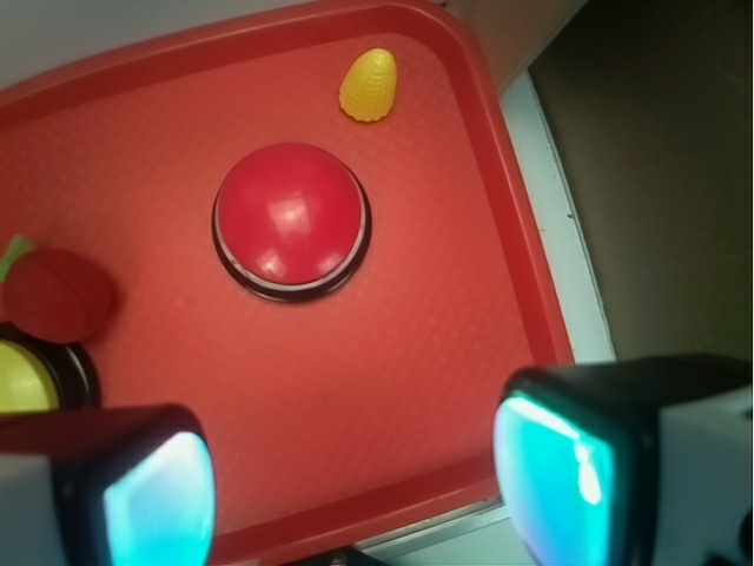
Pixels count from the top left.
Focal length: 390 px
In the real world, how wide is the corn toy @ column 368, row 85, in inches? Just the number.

1.1

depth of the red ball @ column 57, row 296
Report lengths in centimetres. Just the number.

17.0

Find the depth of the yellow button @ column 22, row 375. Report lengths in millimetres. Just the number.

172

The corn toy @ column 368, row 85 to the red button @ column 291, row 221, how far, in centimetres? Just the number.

8.3

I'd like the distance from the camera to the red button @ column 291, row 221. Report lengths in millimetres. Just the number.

181

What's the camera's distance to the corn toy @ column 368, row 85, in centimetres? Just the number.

19.8

